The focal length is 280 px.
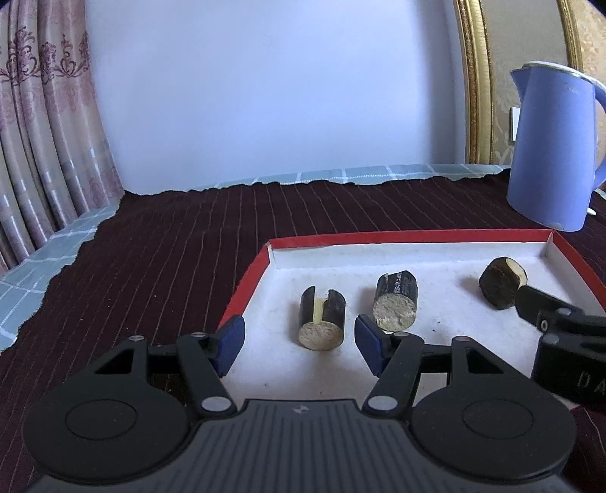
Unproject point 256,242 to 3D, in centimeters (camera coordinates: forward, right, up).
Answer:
(34.5, -5.3, 1.2)

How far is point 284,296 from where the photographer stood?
24.8 centimetres

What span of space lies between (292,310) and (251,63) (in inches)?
28.86

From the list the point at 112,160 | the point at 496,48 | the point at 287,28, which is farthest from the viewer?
the point at 112,160

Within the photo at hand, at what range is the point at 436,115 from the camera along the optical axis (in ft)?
2.121

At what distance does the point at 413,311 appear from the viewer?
18.8cm

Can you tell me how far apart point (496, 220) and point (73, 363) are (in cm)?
52.4

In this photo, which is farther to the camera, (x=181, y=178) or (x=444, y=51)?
(x=181, y=178)

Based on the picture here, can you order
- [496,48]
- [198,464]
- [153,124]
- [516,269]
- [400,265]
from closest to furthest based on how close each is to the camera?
1. [198,464]
2. [516,269]
3. [400,265]
4. [496,48]
5. [153,124]

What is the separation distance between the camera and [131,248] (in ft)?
1.258

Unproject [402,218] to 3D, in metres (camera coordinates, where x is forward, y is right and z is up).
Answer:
(0.347, 0.132, 0.044)

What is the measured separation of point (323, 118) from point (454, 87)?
382 millimetres

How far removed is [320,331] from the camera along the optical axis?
0.602ft

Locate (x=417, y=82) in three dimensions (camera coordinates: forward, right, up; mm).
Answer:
(608, 313, 451)

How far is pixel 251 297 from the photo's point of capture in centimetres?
22.5

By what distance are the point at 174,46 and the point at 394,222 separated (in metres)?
0.851

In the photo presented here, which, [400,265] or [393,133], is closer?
[400,265]

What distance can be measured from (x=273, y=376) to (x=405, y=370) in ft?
0.418

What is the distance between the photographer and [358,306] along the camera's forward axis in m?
0.227

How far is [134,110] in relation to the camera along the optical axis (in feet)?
2.579

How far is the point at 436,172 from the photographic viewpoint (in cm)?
49.1

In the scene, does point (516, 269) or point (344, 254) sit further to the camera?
point (344, 254)

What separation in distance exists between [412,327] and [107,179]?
1.190m
